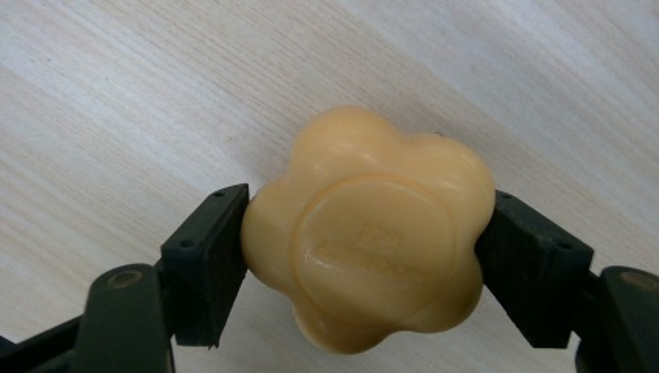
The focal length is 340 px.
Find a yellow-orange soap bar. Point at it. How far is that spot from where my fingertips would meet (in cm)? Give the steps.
Where the fingertips would meet: pixel (355, 206), depth: about 11.2 cm
Yellow-orange soap bar: pixel (364, 224), depth: about 7.3 cm
Forward = object depth - fingertip depth = 7.3 - 11.2 = -3.9 cm
Right of the fingertips: about -0.1 cm
Down from the fingertips: about 0.2 cm
Distance = sqrt(forward^2 + right^2 + down^2) = sqrt((-3.9)^2 + (-0.1)^2 + 0.2^2) = 3.9 cm
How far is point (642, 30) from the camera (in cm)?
11.2
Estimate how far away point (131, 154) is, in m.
0.130
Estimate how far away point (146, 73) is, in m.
0.123
